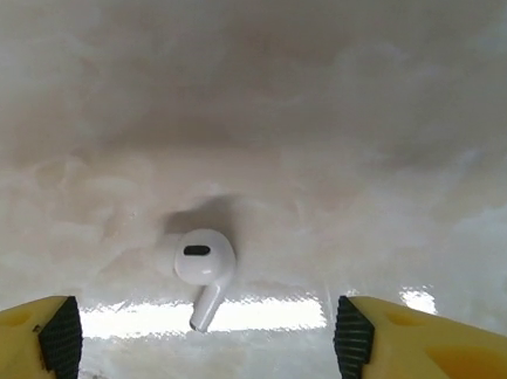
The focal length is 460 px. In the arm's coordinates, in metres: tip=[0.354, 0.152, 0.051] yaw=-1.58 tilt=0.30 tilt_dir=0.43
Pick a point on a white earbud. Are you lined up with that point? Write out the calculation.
White earbud: pixel (204, 254)
Where the gripper would land: (222, 261)
Gap right in the picture ≈ -0.004 m
Gap up in the picture ≈ 0.002 m
Picture right, in the arm's axes = (cos(yaw), sin(yaw)) = (cos(-1.58), sin(-1.58)) = (-0.009, -1.000)
Picture up, in the arm's axes = (-sin(yaw), cos(yaw)) = (1.000, -0.009)
Move = gap right × picture right + gap up × picture up = -0.004 × (-0.009, -1.000) + 0.002 × (1.000, -0.009) = (0.002, 0.004) m
New position = tip + move = (0.354, 0.152) + (0.002, 0.004) = (0.356, 0.156) m
Distance to move = √(0.002² + 0.004²) = 0.004 m
Lined up (within 0.02 m)? 0.004 < 0.02, so yes
